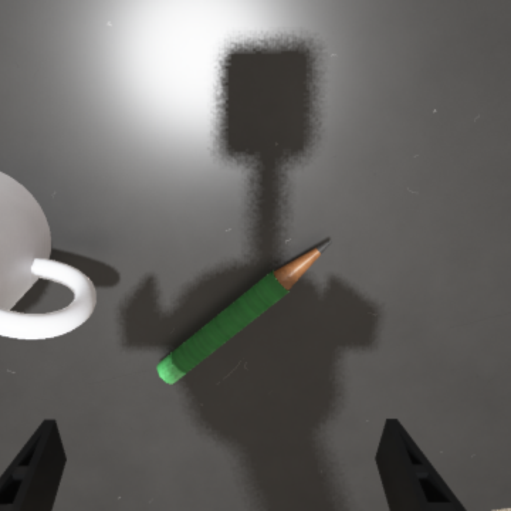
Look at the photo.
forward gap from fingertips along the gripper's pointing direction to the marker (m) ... 0.117
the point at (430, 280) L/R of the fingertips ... right
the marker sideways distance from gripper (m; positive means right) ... 0.007
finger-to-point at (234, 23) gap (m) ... 0.181
